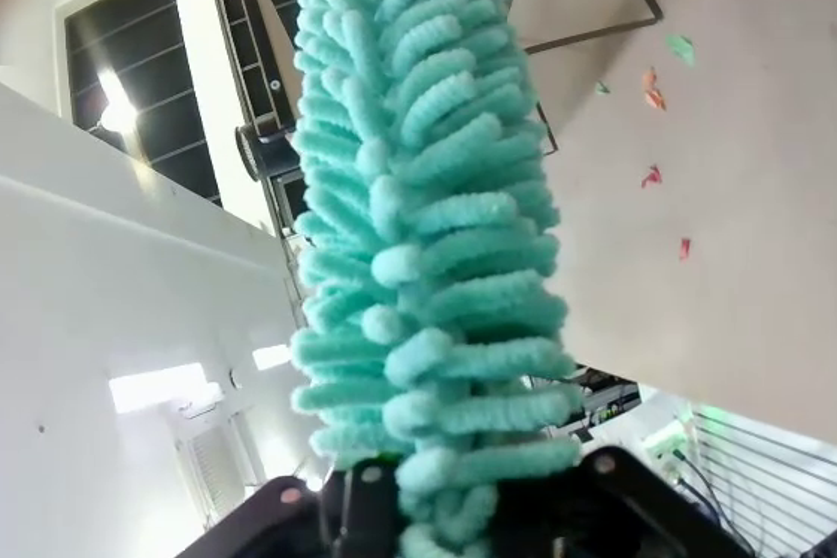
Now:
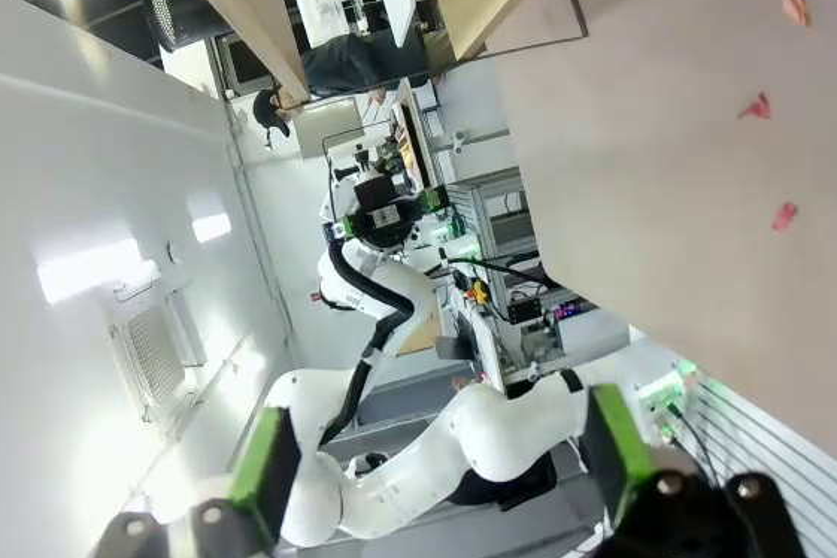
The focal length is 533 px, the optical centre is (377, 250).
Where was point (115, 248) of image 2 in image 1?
[182, 370]
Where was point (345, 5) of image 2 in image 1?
hidden
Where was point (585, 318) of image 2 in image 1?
[627, 416]
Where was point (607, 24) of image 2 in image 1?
[566, 138]
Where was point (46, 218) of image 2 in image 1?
[118, 336]
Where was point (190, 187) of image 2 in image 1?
[250, 317]
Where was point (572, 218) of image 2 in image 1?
[573, 300]
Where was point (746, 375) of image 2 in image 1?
[694, 382]
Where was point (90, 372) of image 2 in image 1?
[155, 480]
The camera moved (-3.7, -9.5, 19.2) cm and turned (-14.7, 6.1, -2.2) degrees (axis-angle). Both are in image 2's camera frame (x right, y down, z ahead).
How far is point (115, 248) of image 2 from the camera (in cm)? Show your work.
In image 1: (182, 370)
Lens distortion: too large to triangulate
Depth ≈ 289.7 cm
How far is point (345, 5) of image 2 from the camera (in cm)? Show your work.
In image 1: hidden, so can't triangulate
Depth ≈ 479.0 cm
